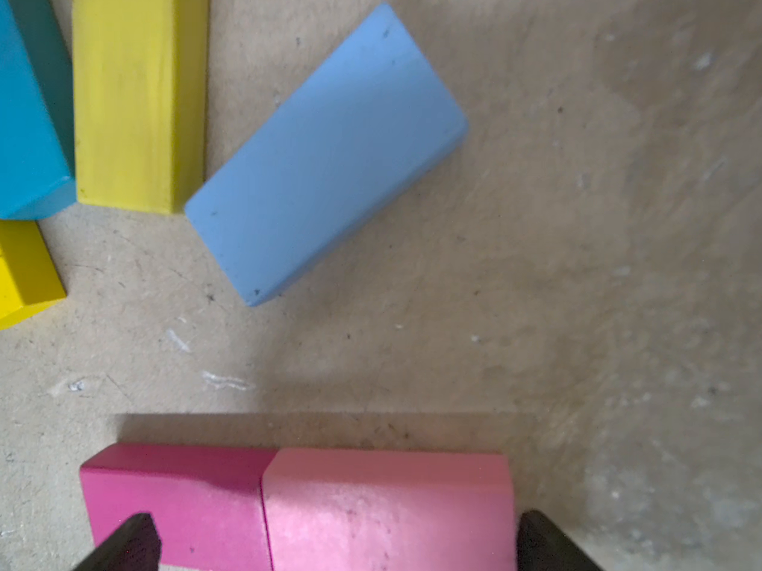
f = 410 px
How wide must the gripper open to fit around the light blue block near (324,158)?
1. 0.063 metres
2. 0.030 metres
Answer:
2.
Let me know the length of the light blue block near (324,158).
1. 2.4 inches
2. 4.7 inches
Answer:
1.
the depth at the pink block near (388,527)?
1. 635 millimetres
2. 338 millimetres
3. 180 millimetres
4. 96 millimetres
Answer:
4.
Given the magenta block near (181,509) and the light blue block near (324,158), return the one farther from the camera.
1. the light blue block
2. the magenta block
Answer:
2.
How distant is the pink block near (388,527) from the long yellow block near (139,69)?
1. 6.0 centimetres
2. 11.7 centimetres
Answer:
2.
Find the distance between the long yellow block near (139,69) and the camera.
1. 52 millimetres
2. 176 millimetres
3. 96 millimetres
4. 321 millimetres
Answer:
3.
